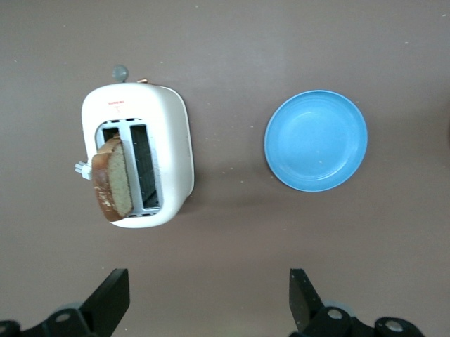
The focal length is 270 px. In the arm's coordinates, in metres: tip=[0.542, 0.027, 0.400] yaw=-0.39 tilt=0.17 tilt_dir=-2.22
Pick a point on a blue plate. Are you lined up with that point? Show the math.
Blue plate: at (316, 133)
Spot straight below the gripper: (230, 152)
Error right in the picture ≈ 0.171 m
Error up in the picture ≈ 0.037 m
Picture right, in the arm's axes = (cos(yaw), sin(yaw)) = (cos(-0.39), sin(-0.39)) = (0.925, -0.380)
Picture up, in the arm's axes = (-sin(yaw), cos(yaw)) = (0.380, 0.925)
Move = error right · picture right + error up · picture up = 0.171 · (0.925, -0.380) + 0.037 · (0.380, 0.925) = (0.172, -0.031) m
Goal = tip + move = (0.542, 0.027) + (0.172, -0.031) = (0.714, -0.004) m
Distance to move = √(0.172² + (-0.031)²) = 0.175 m
Lined up (within 0.02 m)? 0.175 ≥ 0.02, so no
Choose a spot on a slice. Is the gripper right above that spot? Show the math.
Slice: at (110, 178)
Spot straight below the gripper: (230, 152)
Error right in the picture ≈ -0.148 m
Error up in the picture ≈ 0.008 m (measured in the arm's xy plane; from this camera angle, the point appears below the landing spot)
Picture right, in the arm's axes = (cos(yaw), sin(yaw)) = (cos(-0.39), sin(-0.39)) = (0.925, -0.380)
Picture up, in the arm's axes = (-sin(yaw), cos(yaw)) = (0.380, 0.925)
Move = error right · picture right + error up · picture up = -0.148 · (0.925, -0.380) + 0.008 · (0.380, 0.925) = (-0.134, 0.064) m
Goal = tip + move = (0.542, 0.027) + (-0.134, 0.064) = (0.408, 0.091) m
Distance to move = √((-0.134)² + 0.064²) = 0.148 m
Lined up (within 0.02 m)? 0.148 ≥ 0.02, so no
